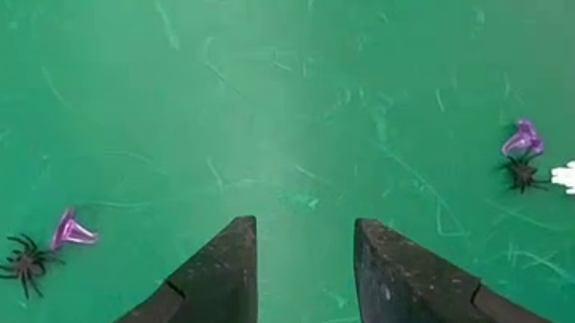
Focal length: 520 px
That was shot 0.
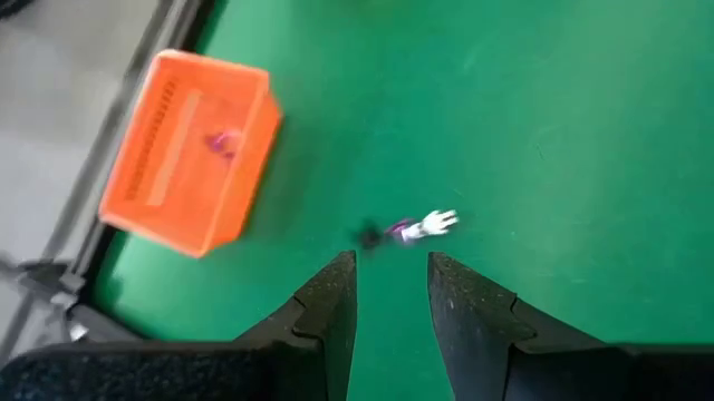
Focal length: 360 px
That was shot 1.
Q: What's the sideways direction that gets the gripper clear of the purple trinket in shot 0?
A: right
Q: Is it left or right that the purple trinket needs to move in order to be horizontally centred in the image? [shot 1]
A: right
